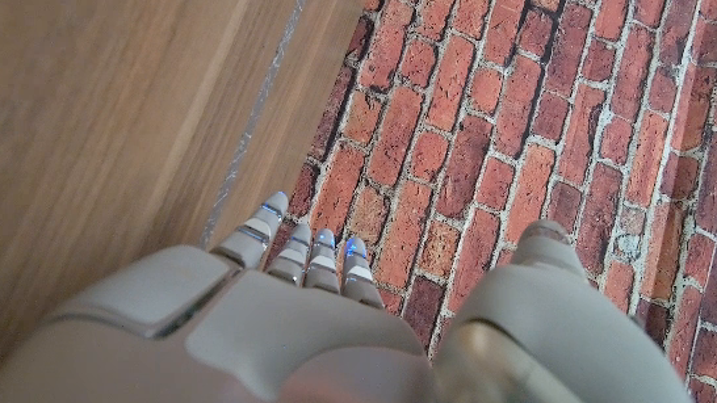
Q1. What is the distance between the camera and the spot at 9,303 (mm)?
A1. 107 mm

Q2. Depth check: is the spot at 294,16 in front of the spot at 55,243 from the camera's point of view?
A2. no

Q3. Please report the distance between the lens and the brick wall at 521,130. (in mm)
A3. 563 mm

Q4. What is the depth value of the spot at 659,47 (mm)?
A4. 610 mm

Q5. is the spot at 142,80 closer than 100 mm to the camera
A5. no

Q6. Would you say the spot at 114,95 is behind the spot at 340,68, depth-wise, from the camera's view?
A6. no

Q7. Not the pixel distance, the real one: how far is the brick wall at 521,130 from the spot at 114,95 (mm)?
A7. 605 mm

